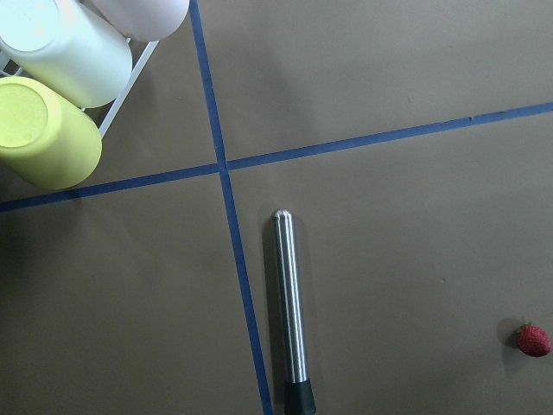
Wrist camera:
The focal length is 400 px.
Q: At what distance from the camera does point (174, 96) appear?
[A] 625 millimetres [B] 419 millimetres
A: B
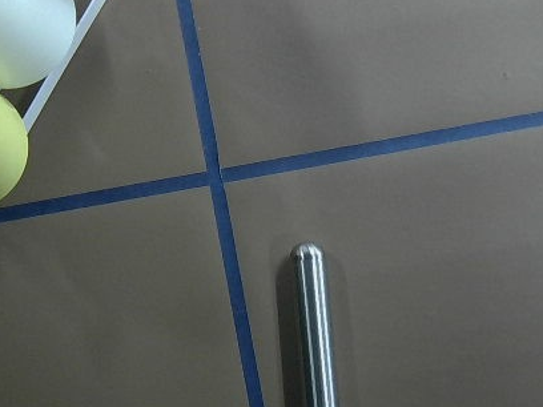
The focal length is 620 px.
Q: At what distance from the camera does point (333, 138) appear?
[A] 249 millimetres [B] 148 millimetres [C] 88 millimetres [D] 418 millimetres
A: D
